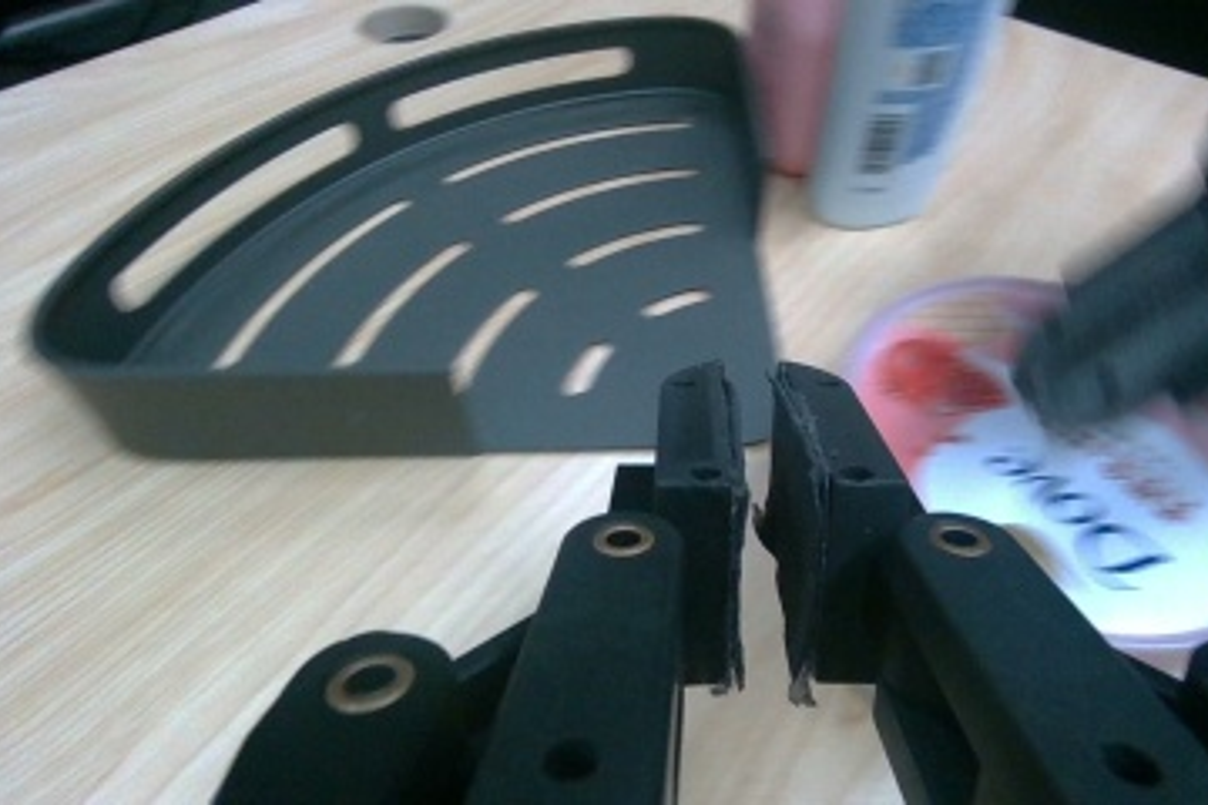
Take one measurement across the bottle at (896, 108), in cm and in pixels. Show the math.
True size ~ 5.1 cm
Edge pixels: (830, 93), (958, 122)
Size in the image = sqrt((958 - 830)**2 + (122 - 93)**2) = 131 px
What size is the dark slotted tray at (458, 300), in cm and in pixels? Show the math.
True size ~ 23.5 cm
Edge pixels: (64, 272), (756, 225)
Size in the image = sqrt((756 - 64)**2 + (272 - 225)**2) = 694 px
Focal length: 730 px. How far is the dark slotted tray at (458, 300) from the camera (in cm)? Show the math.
Distance = focal length * true size / size in the image = 730 * 23.5 / 694 = 24.7 cm
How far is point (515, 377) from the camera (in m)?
0.25
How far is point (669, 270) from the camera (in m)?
0.28
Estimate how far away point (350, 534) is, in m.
0.21
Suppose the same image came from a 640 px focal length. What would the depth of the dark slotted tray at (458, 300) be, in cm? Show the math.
Distance = focal length * true size / size in the image = 640 * 23.5 / 694 = 21.7 cm
